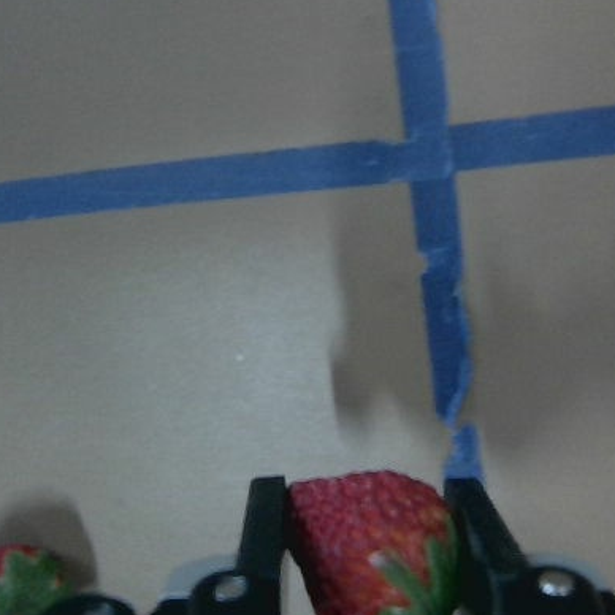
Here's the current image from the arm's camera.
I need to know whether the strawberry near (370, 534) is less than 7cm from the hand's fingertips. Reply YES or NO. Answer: YES
